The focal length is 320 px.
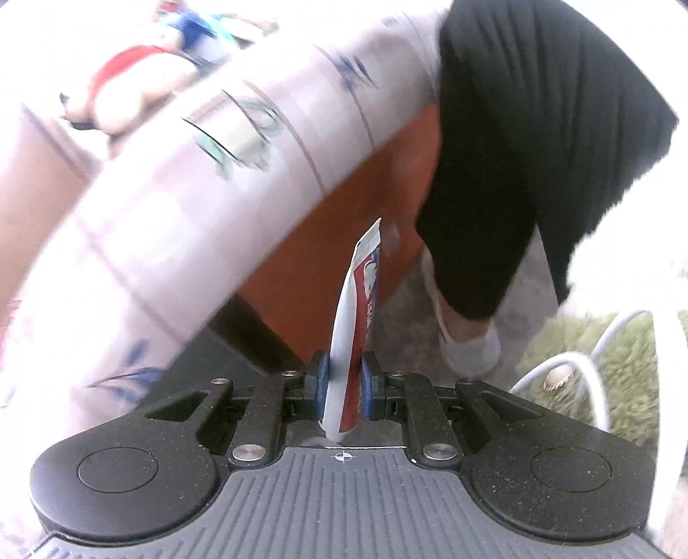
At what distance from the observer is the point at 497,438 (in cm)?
6.1

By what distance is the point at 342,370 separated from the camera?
0.406 ft

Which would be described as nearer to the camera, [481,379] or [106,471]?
[106,471]

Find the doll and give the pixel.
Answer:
[129, 86]

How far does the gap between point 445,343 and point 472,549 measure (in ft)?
1.381

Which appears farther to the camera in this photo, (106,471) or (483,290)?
(483,290)

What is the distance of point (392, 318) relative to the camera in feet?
1.674

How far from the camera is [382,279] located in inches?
19.76

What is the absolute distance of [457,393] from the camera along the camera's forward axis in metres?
0.089

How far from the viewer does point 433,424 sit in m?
0.070

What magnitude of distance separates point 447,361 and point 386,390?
1.232ft

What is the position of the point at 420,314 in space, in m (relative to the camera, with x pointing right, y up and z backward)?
(0.118, -0.047, -0.501)

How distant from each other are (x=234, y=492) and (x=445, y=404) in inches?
2.48

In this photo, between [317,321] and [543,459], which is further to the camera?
[317,321]

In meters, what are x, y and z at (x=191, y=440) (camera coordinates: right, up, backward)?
(-0.035, -0.035, -0.061)

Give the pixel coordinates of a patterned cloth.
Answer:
(172, 207)

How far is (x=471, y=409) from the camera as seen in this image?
7.7cm

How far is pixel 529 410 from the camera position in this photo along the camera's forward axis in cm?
7.4

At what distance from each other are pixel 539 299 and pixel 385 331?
0.847ft
